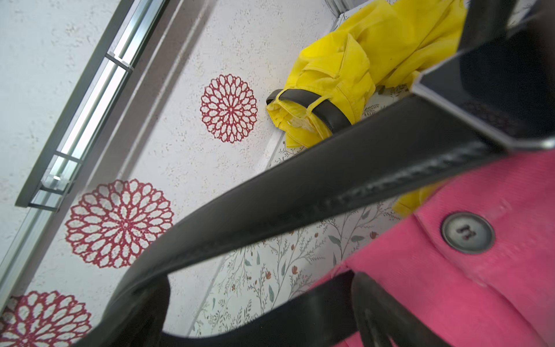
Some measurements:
camera-nearest of the spot at (258,152) and the spot at (297,111) ... the spot at (297,111)
camera-nearest of the spot at (137,139) and the spot at (96,67) ... the spot at (96,67)
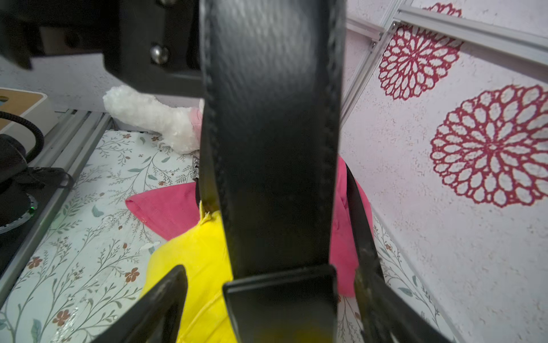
camera-nearest of the spot at (49,201) and the spot at (457,302) ... the spot at (49,201)
camera-nearest of the spot at (360,66) and the spot at (58,300) ... the spot at (58,300)
